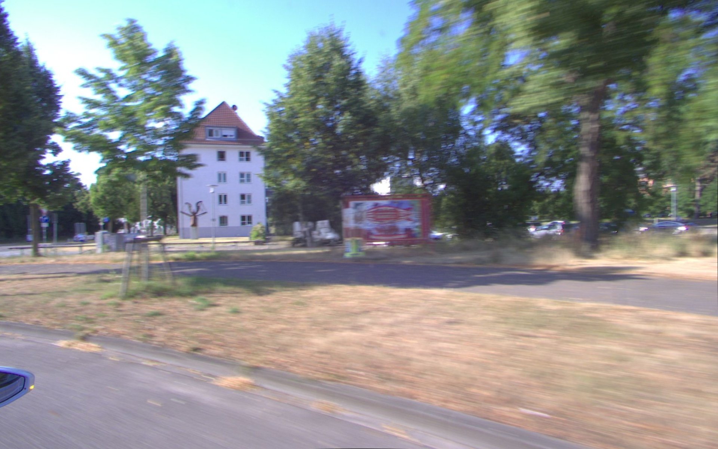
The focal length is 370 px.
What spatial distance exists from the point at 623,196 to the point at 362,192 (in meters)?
15.2

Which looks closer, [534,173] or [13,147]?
[13,147]

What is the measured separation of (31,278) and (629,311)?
615 inches

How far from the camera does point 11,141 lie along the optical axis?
11261 mm

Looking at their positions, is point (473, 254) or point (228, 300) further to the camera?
point (473, 254)

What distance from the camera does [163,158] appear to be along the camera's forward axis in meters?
8.19

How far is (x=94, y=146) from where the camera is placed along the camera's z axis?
24.5 feet

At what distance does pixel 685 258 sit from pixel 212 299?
14262mm

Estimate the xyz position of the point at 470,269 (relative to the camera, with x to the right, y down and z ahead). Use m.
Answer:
(3.23, 1.06, 10.68)

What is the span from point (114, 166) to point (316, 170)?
753 centimetres

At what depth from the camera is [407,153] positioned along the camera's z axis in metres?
17.8

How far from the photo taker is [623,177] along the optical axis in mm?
16762

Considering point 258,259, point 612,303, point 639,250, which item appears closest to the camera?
point 612,303

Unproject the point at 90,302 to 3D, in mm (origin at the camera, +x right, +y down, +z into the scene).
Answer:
(-5174, 1320, 7065)

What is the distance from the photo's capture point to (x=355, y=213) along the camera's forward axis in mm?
14759

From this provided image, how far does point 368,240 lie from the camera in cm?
1469

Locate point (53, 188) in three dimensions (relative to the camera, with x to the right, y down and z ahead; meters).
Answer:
(-17.68, -2.38, 21.23)

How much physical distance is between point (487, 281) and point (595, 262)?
14.7 feet

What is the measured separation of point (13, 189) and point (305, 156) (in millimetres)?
17844

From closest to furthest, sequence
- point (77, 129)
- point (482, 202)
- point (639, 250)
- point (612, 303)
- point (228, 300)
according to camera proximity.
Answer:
point (612, 303) < point (228, 300) < point (77, 129) < point (639, 250) < point (482, 202)

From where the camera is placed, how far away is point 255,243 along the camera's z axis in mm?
34528

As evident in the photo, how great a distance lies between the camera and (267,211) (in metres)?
49.4

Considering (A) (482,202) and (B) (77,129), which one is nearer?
(B) (77,129)
